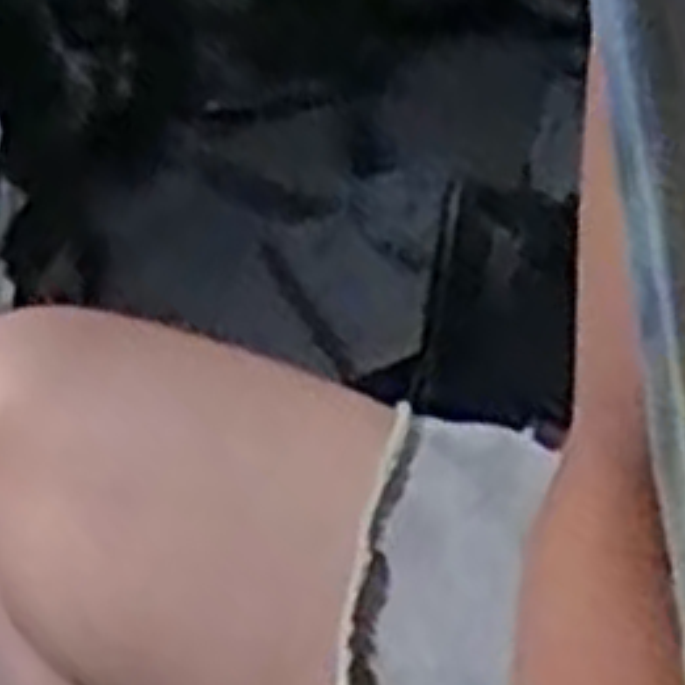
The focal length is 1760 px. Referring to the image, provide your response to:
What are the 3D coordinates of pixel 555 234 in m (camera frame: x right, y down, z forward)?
(0.103, -0.053, 0.873)

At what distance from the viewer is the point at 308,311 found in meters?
1.43

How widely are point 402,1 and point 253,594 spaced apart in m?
1.34

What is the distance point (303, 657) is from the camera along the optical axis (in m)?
0.51

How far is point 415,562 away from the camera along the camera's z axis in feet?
1.62

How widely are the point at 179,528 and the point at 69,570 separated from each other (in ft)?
0.11

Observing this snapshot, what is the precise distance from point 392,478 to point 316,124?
1243mm

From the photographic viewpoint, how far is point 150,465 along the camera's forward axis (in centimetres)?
50.3

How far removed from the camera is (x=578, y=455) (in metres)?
0.41

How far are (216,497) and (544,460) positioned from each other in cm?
9.9

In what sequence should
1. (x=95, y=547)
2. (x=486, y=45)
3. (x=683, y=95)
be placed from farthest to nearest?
(x=486, y=45), (x=95, y=547), (x=683, y=95)

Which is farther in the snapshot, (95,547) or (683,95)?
(95,547)

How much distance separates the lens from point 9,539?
49.8cm

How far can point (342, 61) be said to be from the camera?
5.718ft

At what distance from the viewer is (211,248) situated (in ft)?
5.36

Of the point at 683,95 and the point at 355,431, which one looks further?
the point at 355,431

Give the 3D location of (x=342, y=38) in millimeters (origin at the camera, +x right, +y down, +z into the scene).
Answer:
(0, -301, 1745)

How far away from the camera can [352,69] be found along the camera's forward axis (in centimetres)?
174.6

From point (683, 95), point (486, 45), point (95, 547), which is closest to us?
point (683, 95)

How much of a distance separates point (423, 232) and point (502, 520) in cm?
98.3

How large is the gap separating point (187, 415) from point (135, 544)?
0.04 meters

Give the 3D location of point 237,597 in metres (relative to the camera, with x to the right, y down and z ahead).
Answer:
(-0.030, 0.072, 0.503)
